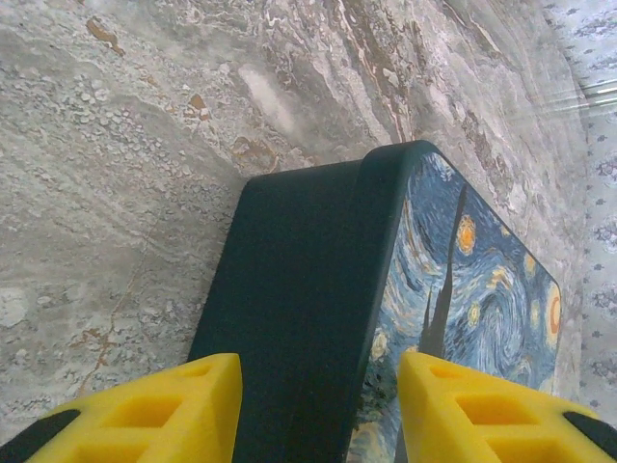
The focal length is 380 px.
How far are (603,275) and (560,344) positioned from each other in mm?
230

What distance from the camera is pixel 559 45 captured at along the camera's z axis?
1.648ft

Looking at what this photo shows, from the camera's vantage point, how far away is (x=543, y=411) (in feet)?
0.20

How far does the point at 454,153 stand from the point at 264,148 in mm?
178

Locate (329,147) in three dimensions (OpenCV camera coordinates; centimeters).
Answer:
(0.8, -4.1, 18.5)

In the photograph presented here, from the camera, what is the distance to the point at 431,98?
257 millimetres

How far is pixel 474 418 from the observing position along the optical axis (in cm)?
7.1

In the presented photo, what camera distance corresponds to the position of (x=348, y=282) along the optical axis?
0.09 meters

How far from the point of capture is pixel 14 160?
9.9 cm

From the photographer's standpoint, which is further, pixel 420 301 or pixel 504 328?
pixel 504 328

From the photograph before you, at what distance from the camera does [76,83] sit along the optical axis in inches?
4.29

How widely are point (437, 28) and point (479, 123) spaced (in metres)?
0.09

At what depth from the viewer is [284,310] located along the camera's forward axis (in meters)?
0.10

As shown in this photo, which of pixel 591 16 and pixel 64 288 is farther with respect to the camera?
pixel 591 16

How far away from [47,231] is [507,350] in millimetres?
161

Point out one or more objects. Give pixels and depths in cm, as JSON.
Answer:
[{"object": "swirling blue-and-yellow painted lid", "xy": [482, 280], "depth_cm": 12.7}]

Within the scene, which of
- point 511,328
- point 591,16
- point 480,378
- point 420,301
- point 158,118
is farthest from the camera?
point 591,16

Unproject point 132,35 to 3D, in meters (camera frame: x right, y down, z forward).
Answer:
(-0.058, -0.063, 0.120)
